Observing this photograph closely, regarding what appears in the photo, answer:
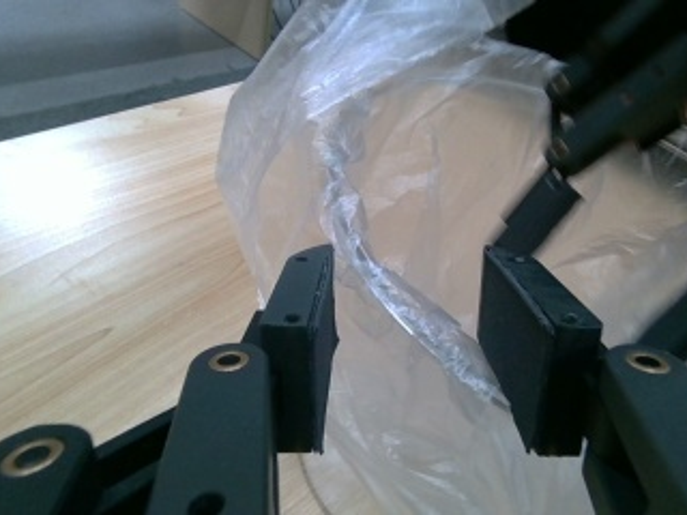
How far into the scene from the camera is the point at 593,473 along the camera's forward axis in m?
0.066

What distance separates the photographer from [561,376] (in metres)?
0.072

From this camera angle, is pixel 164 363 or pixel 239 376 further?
pixel 164 363

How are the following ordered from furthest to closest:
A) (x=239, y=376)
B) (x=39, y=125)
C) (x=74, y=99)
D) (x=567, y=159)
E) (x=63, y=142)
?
1. (x=74, y=99)
2. (x=39, y=125)
3. (x=63, y=142)
4. (x=567, y=159)
5. (x=239, y=376)

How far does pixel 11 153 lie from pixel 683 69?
0.391 meters

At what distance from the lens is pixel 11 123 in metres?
1.348

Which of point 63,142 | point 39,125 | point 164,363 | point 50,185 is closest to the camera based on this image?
point 164,363

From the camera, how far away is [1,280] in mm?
266

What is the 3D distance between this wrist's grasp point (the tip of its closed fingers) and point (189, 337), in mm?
183

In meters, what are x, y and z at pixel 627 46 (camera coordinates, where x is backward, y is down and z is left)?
(-0.139, -0.066, -0.088)

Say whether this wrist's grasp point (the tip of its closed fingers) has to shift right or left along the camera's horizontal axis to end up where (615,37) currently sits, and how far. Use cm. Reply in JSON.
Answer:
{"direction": "right", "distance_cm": 6.9}

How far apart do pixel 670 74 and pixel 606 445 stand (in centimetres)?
11.4

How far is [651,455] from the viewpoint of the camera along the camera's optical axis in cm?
5.2

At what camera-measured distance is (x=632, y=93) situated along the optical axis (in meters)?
0.137

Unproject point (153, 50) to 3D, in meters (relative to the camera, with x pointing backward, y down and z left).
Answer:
(-1.787, -0.782, 0.714)

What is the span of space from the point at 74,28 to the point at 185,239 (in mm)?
1914

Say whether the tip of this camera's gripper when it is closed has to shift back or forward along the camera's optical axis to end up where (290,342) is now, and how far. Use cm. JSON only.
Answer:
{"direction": "back", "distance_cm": 4.0}

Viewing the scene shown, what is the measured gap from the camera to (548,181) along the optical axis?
0.489 feet

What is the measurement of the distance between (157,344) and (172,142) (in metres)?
0.190

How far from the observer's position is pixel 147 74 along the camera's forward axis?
5.466 feet

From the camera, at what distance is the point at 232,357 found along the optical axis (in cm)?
7.1

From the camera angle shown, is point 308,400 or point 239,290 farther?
point 239,290

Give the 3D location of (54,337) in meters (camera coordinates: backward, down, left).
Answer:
(-0.248, 0.042, 0.149)

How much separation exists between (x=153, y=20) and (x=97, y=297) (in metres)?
2.077

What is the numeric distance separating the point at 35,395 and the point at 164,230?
0.124m

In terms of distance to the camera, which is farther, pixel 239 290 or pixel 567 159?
pixel 239 290

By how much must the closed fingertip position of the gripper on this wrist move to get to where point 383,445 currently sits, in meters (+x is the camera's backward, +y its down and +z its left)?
(-0.119, 0.086, -0.005)
